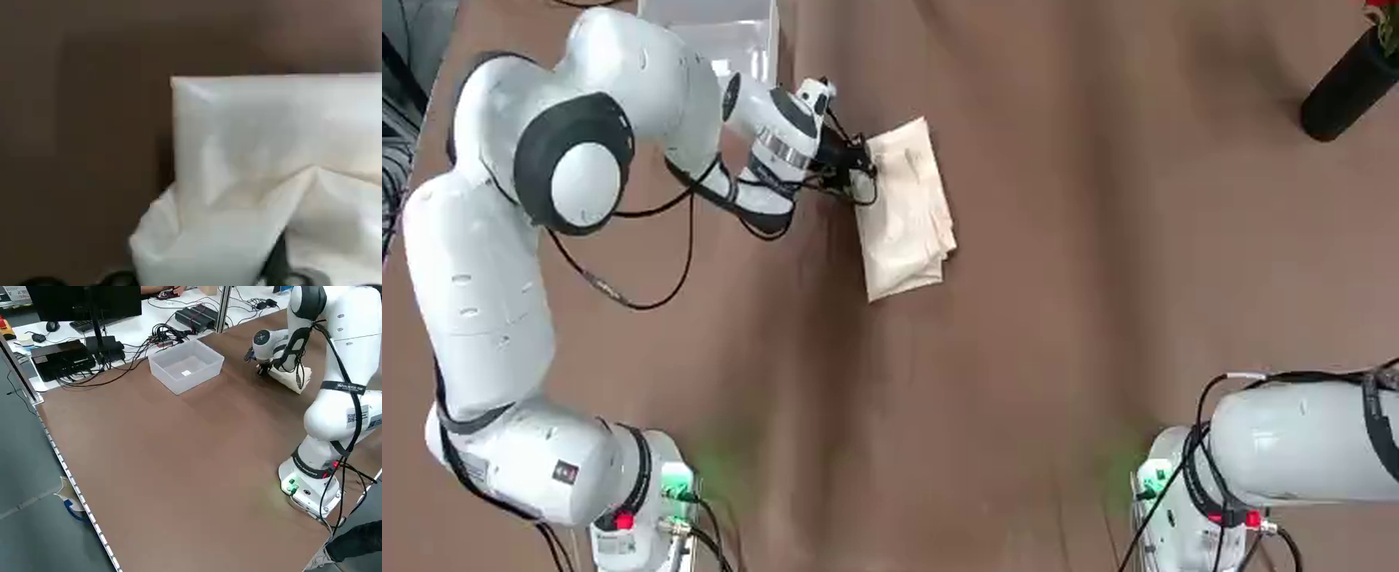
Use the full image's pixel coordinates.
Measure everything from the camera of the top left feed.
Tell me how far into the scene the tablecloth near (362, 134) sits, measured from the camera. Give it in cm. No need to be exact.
The range from the camera to the tablecloth near (362, 134) is 15 centimeters.
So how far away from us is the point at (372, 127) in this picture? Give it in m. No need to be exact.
The point at (372, 127) is at a depth of 0.15 meters.
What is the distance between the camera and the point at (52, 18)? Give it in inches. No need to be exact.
The estimated depth of the point at (52, 18) from the camera is 5 inches.
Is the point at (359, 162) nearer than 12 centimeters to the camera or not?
No.
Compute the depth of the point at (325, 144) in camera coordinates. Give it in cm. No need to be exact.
The point at (325, 144) has a depth from the camera of 15 centimeters.
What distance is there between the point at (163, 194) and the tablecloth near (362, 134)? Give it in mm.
distance from the point at (163, 194) to the tablecloth near (362, 134) is roughly 74 millimeters
